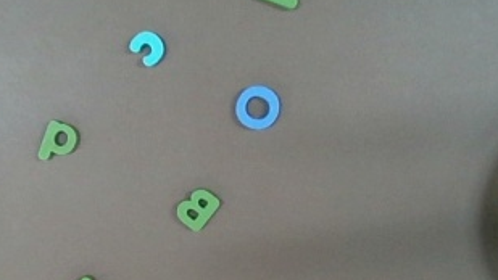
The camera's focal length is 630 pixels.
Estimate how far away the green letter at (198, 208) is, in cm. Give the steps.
Real size ~ 3.3 cm
Endpoints: (183, 223), (213, 194)
Size in pixels = sqrt((213 - 183)**2 + (223 - 194)**2) = 42 px
Depth = focal length * real size / size in pixels = 630 * 3.3 / 42 = 49.5 cm
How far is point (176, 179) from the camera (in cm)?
49.6
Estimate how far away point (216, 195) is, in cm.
49.8
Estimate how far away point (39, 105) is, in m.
0.487
